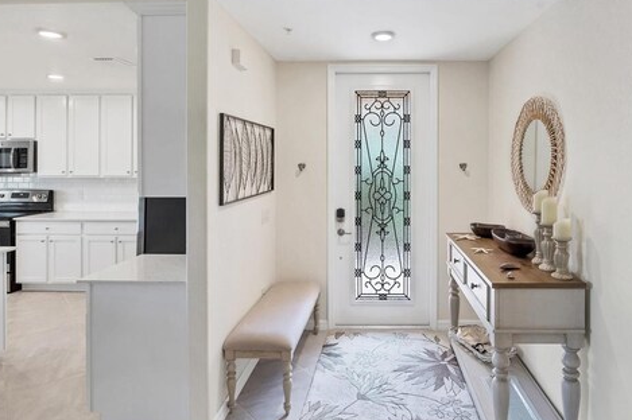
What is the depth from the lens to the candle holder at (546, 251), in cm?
204.7
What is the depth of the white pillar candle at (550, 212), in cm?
203.5
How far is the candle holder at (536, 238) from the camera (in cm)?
214.6
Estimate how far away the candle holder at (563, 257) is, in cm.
194.0
